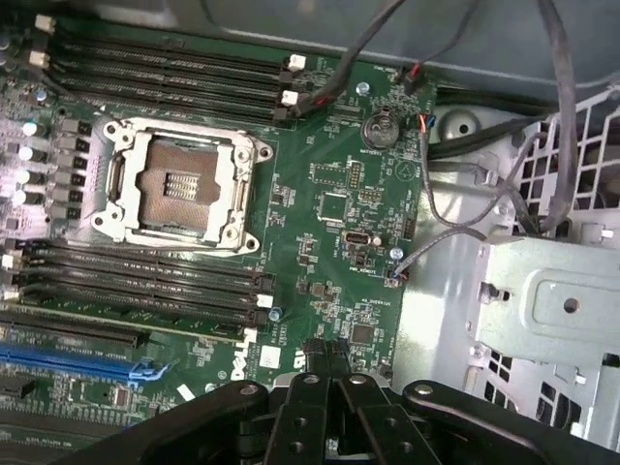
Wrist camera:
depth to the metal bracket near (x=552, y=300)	6 in
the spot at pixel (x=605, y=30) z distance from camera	7 in
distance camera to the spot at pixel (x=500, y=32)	7 in
